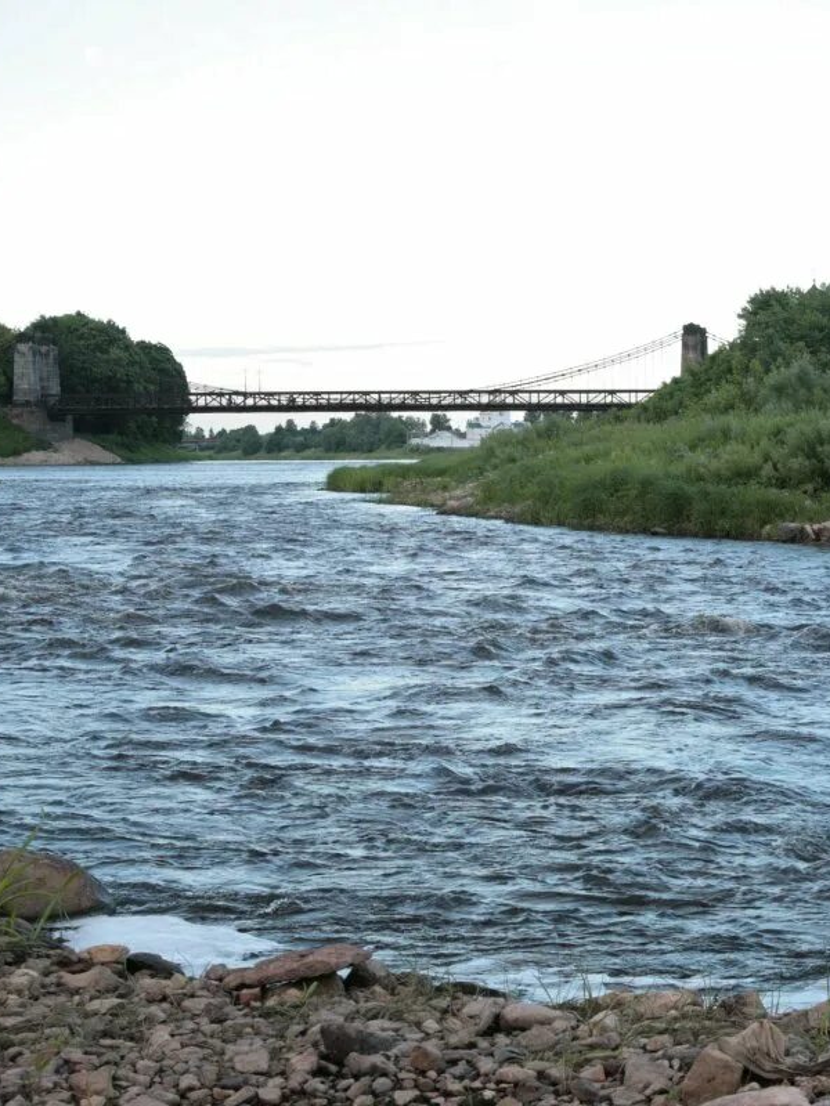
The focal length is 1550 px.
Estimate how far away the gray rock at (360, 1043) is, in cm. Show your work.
Endpoints: (319, 1047), (392, 1038)
True size ≈ 23.2 cm
Apparent size = √((392 − 319)² + (1047 − 1038)²) = 74 px
Depth = focal length × true size ÷ apparent size = 1550 × 23.2 ÷ 74 = 485.9 cm
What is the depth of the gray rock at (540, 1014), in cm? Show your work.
Endpoints: (497, 1017), (573, 1017)
True size ≈ 26.2 cm
Apparent size = 573 − 497 = 76 px
Depth = focal length × true size ÷ apparent size = 1550 × 26.2 ÷ 76 = 534.3 cm
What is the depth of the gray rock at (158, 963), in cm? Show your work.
Endpoints: (124, 961), (184, 969)
True size ≈ 23.5 cm
Apparent size = √((184 − 124)² + (969 − 961)²) = 61 px
Depth = focal length × true size ÷ apparent size = 1550 × 23.5 ÷ 61 = 597.1 cm
